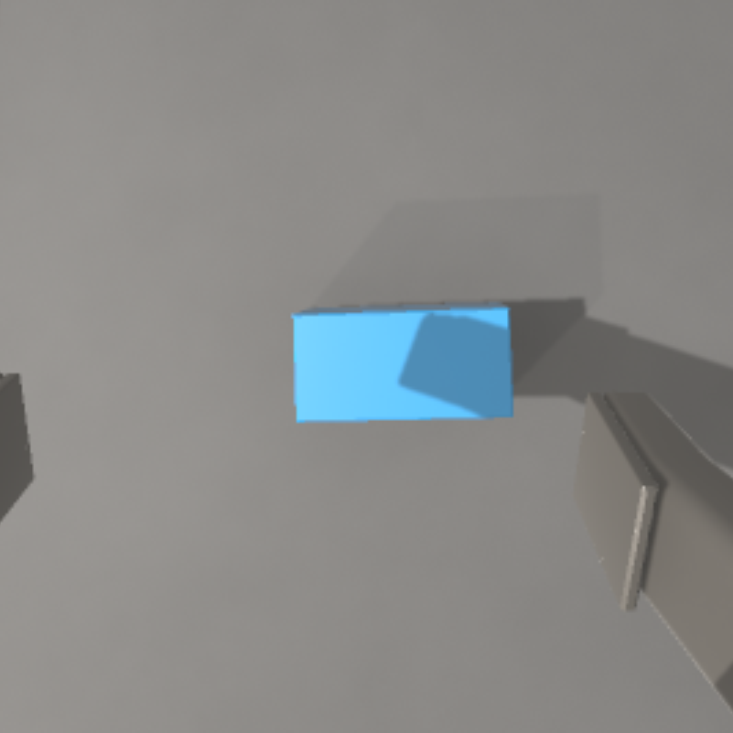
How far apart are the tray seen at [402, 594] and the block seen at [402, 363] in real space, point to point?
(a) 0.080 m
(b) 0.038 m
(a)
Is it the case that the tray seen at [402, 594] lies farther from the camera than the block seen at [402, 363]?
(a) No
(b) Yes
(b)
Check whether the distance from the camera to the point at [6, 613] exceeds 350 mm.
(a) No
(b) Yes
(a)
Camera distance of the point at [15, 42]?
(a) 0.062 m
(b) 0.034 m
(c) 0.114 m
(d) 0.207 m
(d)
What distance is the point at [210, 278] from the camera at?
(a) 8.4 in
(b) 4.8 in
(a)
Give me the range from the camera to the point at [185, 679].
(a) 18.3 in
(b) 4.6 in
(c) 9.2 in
(c)
